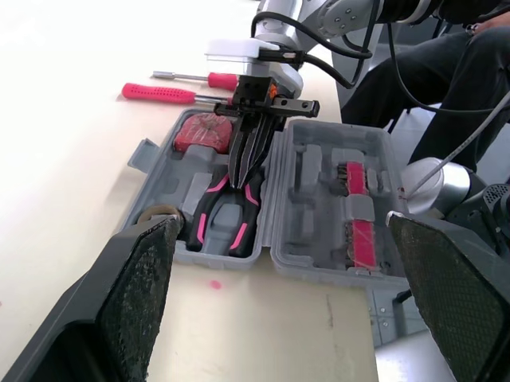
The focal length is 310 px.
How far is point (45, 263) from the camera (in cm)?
26.2
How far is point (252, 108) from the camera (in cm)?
28.5
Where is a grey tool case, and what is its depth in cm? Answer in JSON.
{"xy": [305, 214], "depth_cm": 28.2}
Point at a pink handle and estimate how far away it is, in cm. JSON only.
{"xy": [131, 91], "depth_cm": 42.3}
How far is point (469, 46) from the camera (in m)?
0.863
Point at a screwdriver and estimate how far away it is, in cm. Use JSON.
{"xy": [217, 79], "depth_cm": 44.1}
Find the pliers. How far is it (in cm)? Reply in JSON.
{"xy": [240, 248], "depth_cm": 25.2}
